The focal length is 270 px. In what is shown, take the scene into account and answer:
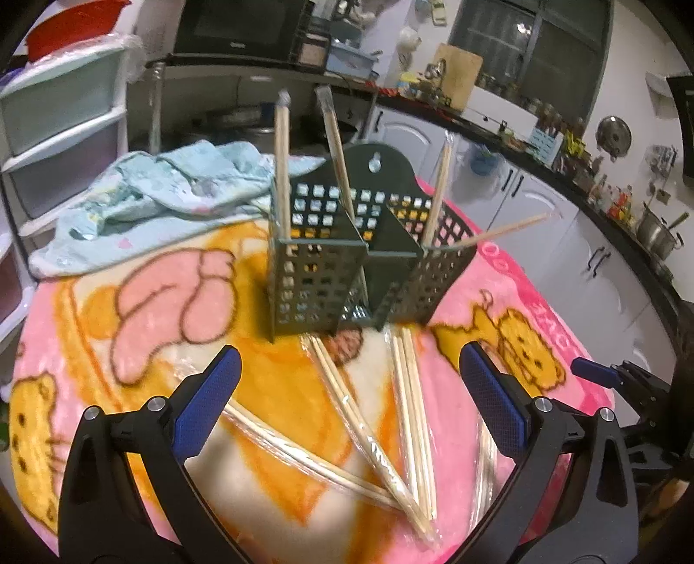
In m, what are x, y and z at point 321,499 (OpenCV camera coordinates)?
(-0.017, 0.156, 0.138)

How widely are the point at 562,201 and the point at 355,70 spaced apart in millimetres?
1234

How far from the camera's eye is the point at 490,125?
1.423m

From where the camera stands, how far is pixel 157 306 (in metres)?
0.215

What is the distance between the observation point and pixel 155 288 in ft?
0.752

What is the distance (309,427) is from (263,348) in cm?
7.9

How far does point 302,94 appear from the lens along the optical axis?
1238 millimetres

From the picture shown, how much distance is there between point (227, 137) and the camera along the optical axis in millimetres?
751

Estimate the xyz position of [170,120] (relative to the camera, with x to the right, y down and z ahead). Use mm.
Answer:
(-642, -566, 693)

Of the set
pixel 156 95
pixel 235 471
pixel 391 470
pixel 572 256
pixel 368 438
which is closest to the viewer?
pixel 235 471

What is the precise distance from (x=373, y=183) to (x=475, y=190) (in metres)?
1.260

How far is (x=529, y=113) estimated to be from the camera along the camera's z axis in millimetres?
1237

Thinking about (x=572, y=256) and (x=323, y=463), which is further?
(x=572, y=256)

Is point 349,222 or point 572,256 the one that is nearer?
point 349,222

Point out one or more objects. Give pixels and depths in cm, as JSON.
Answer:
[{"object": "dark green perforated utensil caddy", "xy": [347, 269], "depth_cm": 19.8}, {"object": "pink cartoon blanket", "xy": [143, 312], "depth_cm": 20.5}, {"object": "light blue cloth", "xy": [173, 186], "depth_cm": 31.9}]

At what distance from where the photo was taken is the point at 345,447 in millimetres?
174

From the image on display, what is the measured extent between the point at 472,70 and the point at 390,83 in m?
0.593

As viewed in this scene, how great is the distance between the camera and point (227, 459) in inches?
5.64
